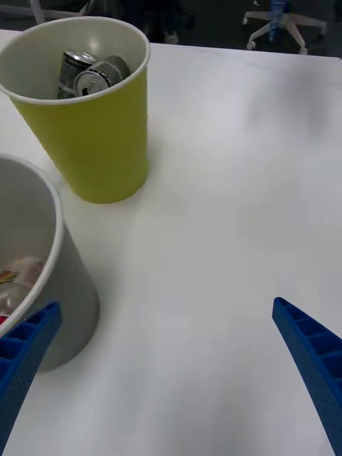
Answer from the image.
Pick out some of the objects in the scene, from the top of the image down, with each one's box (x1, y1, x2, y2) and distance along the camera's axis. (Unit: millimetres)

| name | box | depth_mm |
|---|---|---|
| yellow-green bin | [0, 17, 150, 203] | 380 |
| black soda can | [57, 50, 97, 99] | 417 |
| black soda can | [74, 56, 130, 96] | 389 |

